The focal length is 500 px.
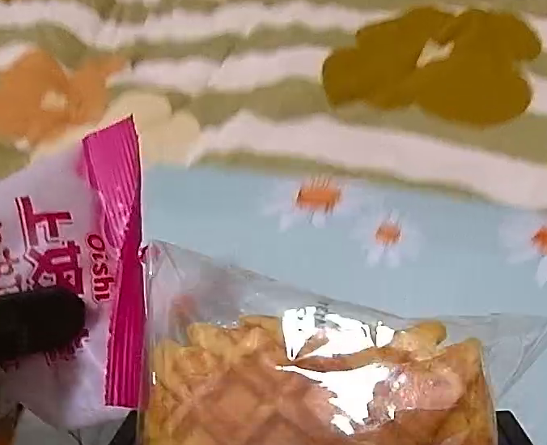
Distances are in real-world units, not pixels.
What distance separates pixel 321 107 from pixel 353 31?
15.9 cm

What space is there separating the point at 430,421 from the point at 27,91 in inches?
31.93

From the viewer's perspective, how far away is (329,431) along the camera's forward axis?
99 millimetres

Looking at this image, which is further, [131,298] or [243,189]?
[243,189]

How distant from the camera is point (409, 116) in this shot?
53.6cm

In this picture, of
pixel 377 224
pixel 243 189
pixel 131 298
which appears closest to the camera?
pixel 131 298

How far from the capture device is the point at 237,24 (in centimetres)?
73.1

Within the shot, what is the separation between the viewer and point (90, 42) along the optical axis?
2.718 ft

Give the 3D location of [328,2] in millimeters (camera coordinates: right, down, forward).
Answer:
(77, -335, 700)

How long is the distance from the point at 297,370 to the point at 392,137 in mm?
448

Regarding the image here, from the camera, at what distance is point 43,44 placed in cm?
78.7

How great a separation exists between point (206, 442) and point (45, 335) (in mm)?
75

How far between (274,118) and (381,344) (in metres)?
0.489

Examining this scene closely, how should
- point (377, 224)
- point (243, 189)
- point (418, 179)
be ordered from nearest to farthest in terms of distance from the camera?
point (377, 224), point (243, 189), point (418, 179)

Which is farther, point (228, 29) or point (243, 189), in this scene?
point (228, 29)

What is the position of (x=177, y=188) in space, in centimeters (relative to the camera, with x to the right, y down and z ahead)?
(-6.3, -2.3, 32.3)

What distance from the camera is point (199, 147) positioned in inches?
23.28

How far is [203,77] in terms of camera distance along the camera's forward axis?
684 mm

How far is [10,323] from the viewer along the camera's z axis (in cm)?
13.4

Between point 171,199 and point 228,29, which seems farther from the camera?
point 228,29

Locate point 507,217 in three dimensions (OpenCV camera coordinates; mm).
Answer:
(126, -5, 249)

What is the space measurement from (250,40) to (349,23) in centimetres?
14.4

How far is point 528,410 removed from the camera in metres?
0.187
